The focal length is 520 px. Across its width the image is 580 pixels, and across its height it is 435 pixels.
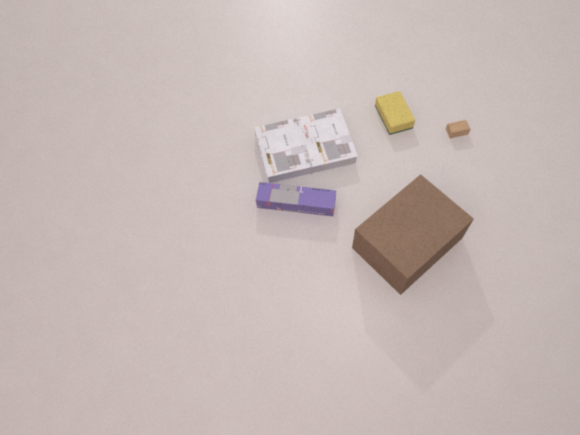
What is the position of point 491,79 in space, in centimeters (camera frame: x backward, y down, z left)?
(-137.2, -36.1, -52.8)

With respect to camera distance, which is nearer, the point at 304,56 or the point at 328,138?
the point at 328,138

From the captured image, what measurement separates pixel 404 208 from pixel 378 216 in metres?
0.060

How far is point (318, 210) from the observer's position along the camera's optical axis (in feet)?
3.894

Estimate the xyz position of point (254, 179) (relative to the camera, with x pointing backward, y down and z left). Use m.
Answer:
(-1.257, -0.091, 0.084)

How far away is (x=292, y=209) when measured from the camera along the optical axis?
1199 millimetres

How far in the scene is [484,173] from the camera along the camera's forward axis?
48.84 inches

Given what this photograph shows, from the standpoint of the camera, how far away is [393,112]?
1293mm

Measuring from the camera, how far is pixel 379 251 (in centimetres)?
105.4

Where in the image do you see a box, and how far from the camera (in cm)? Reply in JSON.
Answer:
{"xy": [410, 233], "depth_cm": 106.9}

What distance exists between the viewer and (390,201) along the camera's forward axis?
1106 mm

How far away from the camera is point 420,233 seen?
1069mm

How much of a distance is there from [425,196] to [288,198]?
0.984ft

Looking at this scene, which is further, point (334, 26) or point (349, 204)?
point (334, 26)

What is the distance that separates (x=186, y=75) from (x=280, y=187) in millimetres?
461

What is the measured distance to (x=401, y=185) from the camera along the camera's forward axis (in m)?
1.234

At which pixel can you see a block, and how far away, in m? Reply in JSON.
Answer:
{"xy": [457, 129], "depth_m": 1.273}

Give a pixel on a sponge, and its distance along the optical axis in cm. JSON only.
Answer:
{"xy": [394, 112], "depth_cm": 129.2}

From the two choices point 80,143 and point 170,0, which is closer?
point 80,143

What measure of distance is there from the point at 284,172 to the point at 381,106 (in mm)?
305
